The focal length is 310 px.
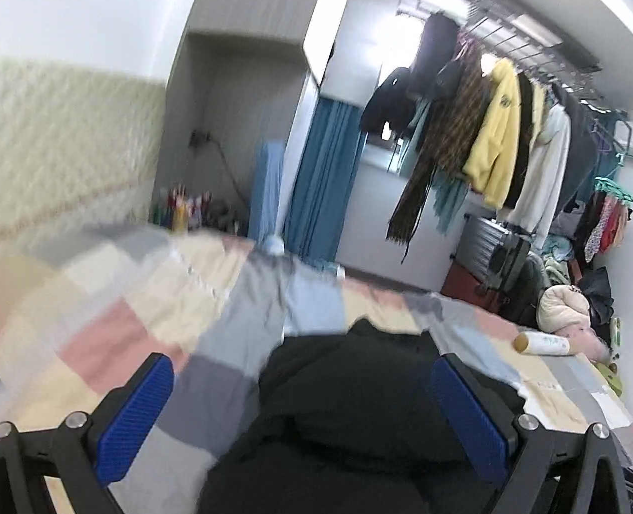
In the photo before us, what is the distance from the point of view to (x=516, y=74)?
1.033 m

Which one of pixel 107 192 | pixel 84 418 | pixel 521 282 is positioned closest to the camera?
pixel 84 418

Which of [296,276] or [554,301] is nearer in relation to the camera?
[296,276]

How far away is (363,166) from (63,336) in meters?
2.015

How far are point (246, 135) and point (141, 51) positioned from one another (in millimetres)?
611

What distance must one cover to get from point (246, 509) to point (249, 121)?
131.9 centimetres

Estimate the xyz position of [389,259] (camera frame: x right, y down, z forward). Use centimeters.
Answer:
(56.0, 1.7, 231.0)

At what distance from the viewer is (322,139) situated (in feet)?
6.178

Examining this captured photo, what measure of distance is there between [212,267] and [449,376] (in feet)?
2.266

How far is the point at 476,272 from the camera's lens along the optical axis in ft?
6.237

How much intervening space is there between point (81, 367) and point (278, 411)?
0.284m

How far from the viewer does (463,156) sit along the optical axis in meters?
1.107

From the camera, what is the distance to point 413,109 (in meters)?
1.469

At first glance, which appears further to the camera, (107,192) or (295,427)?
(107,192)

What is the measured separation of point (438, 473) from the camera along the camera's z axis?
1.028 ft

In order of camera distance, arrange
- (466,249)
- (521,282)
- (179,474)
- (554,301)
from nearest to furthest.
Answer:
(179,474), (554,301), (521,282), (466,249)

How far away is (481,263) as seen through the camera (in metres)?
1.860

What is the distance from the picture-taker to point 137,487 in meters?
0.228

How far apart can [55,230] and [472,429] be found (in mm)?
765

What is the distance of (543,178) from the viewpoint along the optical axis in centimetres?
119.3

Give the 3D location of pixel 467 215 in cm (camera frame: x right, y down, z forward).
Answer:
(116.4, -32.7, 213.7)

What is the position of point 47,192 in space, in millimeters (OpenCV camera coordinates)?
(-555, -141, 442)

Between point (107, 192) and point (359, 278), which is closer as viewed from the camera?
point (107, 192)
